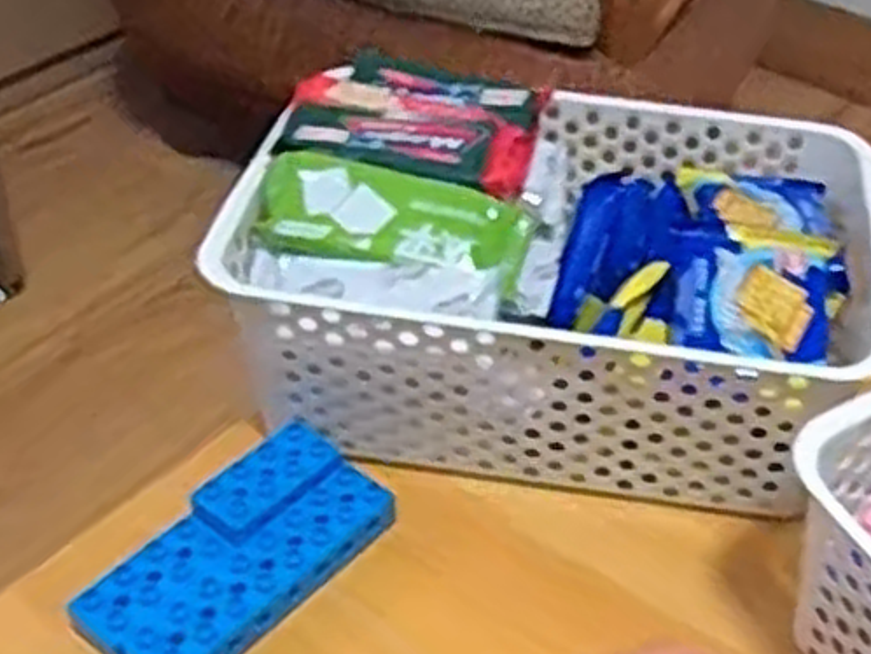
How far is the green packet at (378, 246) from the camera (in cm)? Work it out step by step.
Endpoints: (256, 213), (523, 268)
True size ≈ 12.5 cm
Apparent size = sqrt((523 - 256)^2 + (268 - 213)^2) = 273 px
Focal length ≈ 1210 px
Depth = focal length * true size / apparent size = 1210 * 12.5 / 273 = 55.4 cm
